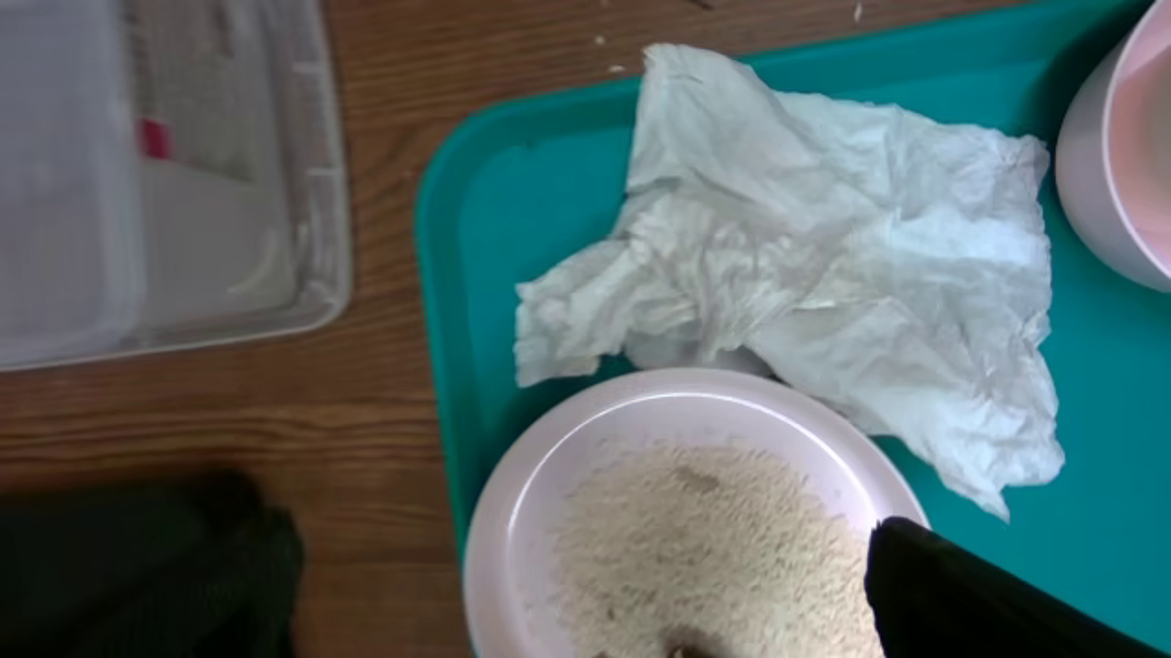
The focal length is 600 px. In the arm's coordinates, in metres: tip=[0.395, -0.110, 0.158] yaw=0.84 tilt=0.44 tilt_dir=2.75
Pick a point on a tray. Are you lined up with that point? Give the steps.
Tray: pixel (990, 70)
Where the gripper would land: (641, 401)
Error right in the picture ~ 0.128 m
Error up in the picture ~ 0.128 m
Picture right, in the arm's axes = (cos(yaw), sin(yaw)) = (cos(0.84), sin(0.84)) = (0.667, 0.745)
Picture up, in the arm's axes = (-sin(yaw), cos(yaw)) = (-0.745, 0.667)
Move = error right * picture right + error up * picture up = 0.128 * (0.667, 0.745) + 0.128 * (-0.745, 0.667) = (-0.010, 0.181) m
Target = tip + move = (0.395, -0.110) + (-0.010, 0.181) = (0.385, 0.071) m
Distance to move = sqrt((-0.010)**2 + 0.181**2) = 0.181 m
Lined up (within 0.02 m)? 0.181 >= 0.02, so no
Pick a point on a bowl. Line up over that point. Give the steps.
Bowl: pixel (685, 404)
Where the gripper would land: (641, 401)
Error right in the picture ~ 0.017 m
Error up in the picture ~ -0.001 m
Picture right, in the arm's axes = (cos(yaw), sin(yaw)) = (cos(0.84), sin(0.84)) = (0.667, 0.745)
Picture up, in the arm's axes = (-sin(yaw), cos(yaw)) = (-0.745, 0.667)
Move = error right * picture right + error up * picture up = 0.017 * (0.667, 0.745) + (-0.001) * (-0.745, 0.667) = (0.012, 0.012) m
Target = tip + move = (0.395, -0.110) + (0.012, 0.012) = (0.407, -0.098) m
Distance to move = sqrt(0.012**2 + 0.012**2) = 0.017 m
Lined up to begin with (within 0.02 m)? 0.017 < 0.02, so yes
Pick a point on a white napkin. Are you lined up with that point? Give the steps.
White napkin: pixel (824, 254)
Where the gripper would land: (641, 401)
Error right in the picture ~ 0.064 m
Error up in the picture ~ 0.056 m
Picture right, in the arm's axes = (cos(yaw), sin(yaw)) = (cos(0.84), sin(0.84)) = (0.667, 0.745)
Picture up, in the arm's axes = (-sin(yaw), cos(yaw)) = (-0.745, 0.667)
Move = error right * picture right + error up * picture up = 0.064 * (0.667, 0.745) + 0.056 * (-0.745, 0.667) = (0.001, 0.085) m
Target = tip + move = (0.395, -0.110) + (0.001, 0.085) = (0.396, -0.025) m
Distance to move = sqrt(0.001**2 + 0.085**2) = 0.085 m
Lined up (within 0.02 m)? 0.085 >= 0.02, so no
